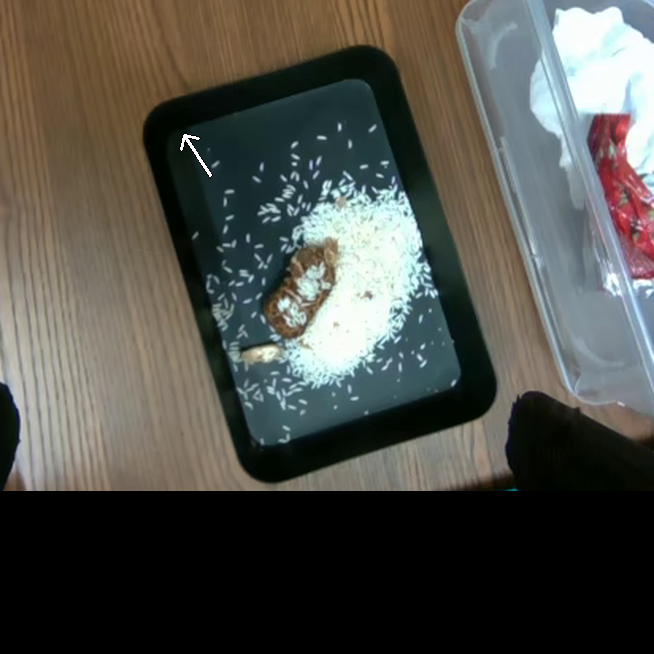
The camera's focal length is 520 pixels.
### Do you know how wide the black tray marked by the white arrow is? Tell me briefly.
It's about 19.9 centimetres across.

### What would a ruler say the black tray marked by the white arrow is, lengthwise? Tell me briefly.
Somewhere around 28.9 centimetres.

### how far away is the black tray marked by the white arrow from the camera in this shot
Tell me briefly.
Roughly 39.6 centimetres from the viewpoint.

